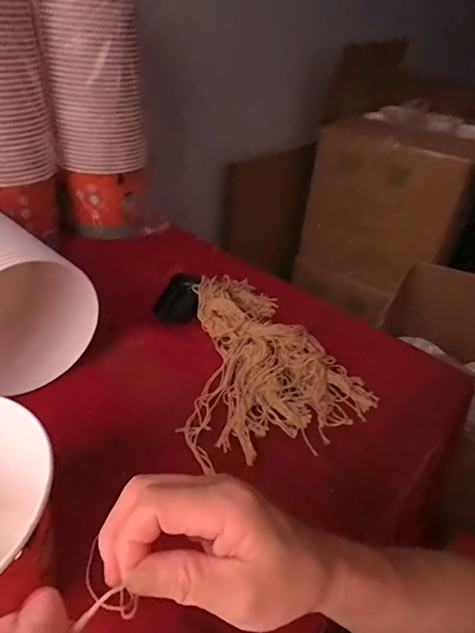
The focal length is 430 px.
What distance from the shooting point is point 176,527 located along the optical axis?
0.698 feet

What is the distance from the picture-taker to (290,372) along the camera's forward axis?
1.797 ft

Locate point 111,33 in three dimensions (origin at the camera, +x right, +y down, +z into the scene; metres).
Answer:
(-0.184, -0.413, 0.626)

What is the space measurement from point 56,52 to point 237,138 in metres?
0.298

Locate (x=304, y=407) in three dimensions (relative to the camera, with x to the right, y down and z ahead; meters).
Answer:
(0.079, 0.107, 0.504)

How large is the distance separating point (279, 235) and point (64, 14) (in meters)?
0.471

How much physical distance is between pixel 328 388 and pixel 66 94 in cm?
59.2

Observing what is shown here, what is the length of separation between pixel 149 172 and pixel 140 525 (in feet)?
2.161

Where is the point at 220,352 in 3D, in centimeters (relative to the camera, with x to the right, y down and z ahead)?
(-2.4, 4.8, 58.3)

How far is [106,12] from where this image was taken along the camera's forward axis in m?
0.608

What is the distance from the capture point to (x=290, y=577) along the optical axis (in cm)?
21.7

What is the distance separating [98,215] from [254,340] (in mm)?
399

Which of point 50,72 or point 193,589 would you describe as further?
point 50,72

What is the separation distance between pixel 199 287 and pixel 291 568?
478mm

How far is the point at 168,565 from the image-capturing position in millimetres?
211

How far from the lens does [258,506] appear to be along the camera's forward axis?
0.735 feet

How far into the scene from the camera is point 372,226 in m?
0.552

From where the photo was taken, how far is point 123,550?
20.9cm

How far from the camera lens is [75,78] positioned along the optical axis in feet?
2.146

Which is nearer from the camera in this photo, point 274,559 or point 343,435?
point 274,559

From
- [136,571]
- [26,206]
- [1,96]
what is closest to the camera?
[136,571]

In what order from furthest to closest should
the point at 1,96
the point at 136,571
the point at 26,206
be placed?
1. the point at 26,206
2. the point at 1,96
3. the point at 136,571

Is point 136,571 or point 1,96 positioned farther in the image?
point 1,96
